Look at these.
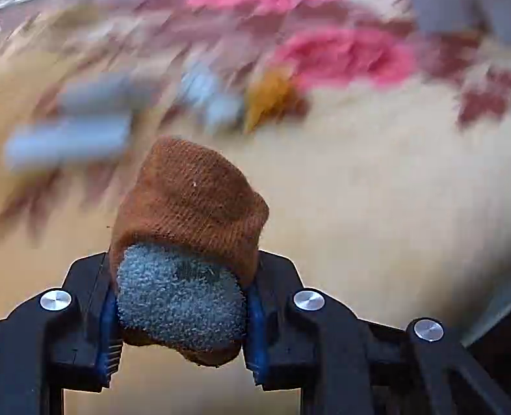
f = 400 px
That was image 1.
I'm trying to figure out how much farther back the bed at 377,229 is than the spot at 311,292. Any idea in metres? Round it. By about 0.18 m.
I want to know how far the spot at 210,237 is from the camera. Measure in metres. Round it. Its depth is about 0.09 m.
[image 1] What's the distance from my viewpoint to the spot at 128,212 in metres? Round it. 0.09 m, roughly.
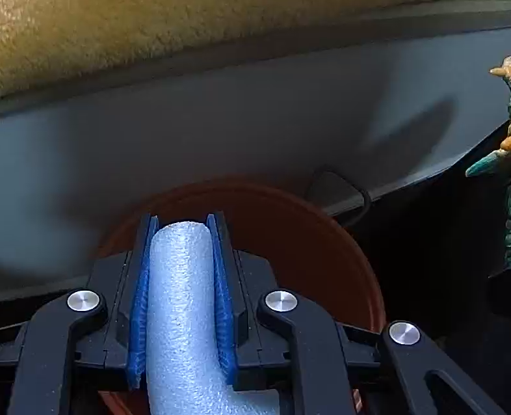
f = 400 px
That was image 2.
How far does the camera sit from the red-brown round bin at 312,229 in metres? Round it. Around 0.36 m.
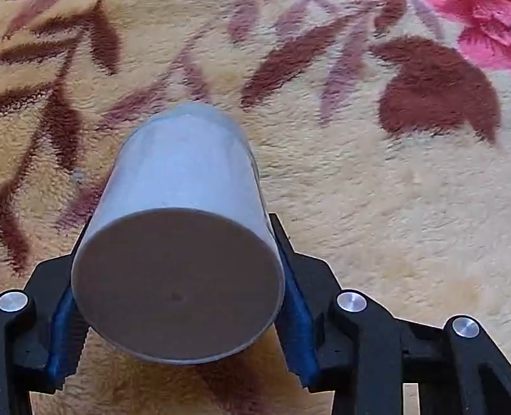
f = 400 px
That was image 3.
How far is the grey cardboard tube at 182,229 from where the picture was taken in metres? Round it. It's roughly 0.07 m from the lens.
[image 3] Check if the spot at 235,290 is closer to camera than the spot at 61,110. Yes
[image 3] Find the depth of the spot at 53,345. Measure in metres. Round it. Roughly 0.07 m from the viewpoint.
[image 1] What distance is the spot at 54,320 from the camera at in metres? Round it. The depth is 0.07 m.
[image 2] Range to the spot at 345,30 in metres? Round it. The camera is 0.21 m from the spot at 345,30.
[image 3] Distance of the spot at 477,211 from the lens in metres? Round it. Approximately 0.17 m.
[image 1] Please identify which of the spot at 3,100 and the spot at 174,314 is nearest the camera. The closer one is the spot at 174,314.
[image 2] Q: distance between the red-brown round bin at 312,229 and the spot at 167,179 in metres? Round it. My estimate is 0.14 m.
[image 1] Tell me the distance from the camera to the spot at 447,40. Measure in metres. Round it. Its depth is about 0.56 m.
